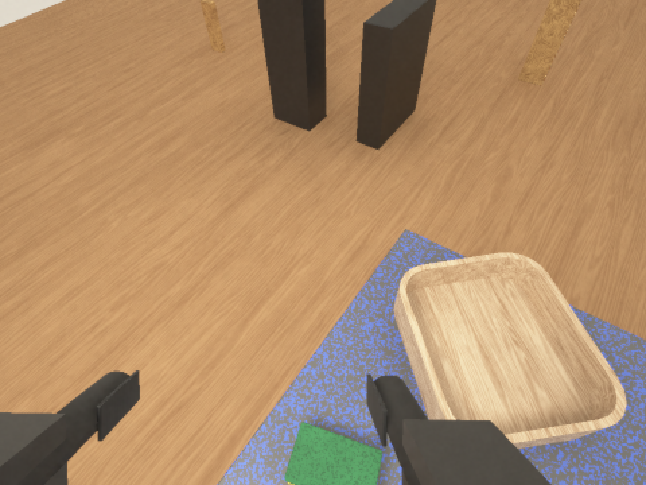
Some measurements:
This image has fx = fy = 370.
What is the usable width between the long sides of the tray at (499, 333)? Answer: Approximately 190 millimeters.
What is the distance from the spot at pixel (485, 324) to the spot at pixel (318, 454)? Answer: Approximately 296 millimeters.
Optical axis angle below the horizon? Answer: Approximately 52°.
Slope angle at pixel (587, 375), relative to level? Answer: Approximately 90°.
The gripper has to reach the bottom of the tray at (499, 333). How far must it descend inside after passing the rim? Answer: Approximately 53 millimeters.
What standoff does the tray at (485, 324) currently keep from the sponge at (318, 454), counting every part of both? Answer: Approximately 76 millimeters.
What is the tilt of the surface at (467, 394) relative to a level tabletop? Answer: Approximately 0°.
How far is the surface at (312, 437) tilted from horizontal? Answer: Approximately 0°.
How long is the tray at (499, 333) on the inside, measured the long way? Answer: Approximately 218 millimeters.
